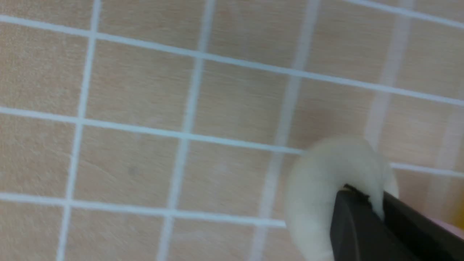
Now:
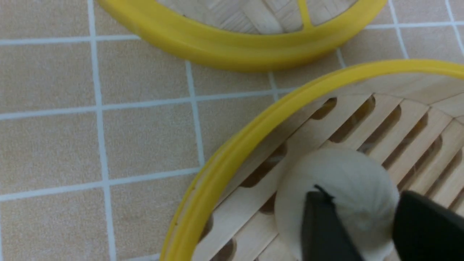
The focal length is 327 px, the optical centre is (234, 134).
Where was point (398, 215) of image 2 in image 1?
on the gripper
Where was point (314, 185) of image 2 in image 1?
moved
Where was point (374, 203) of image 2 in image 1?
moved
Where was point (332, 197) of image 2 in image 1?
on the gripper
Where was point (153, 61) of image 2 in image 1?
out of view
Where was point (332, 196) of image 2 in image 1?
on the gripper
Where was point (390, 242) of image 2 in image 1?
on the gripper
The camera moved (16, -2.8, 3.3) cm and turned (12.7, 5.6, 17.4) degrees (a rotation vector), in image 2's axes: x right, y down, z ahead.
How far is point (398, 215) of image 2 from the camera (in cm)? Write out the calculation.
Same point in image 1: it moves with the camera, so can't triangulate
Depth ≈ 10.8 cm
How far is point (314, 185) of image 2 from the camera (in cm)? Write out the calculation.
Same point in image 1: it moved, so can't triangulate
Depth ≈ 12.1 cm
